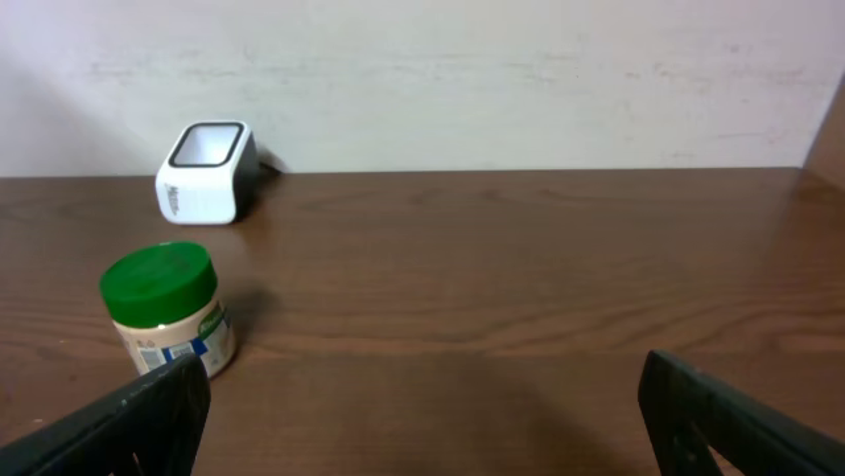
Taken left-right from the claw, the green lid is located 6.2 in to the left.
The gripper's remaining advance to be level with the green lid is 5.9 in.
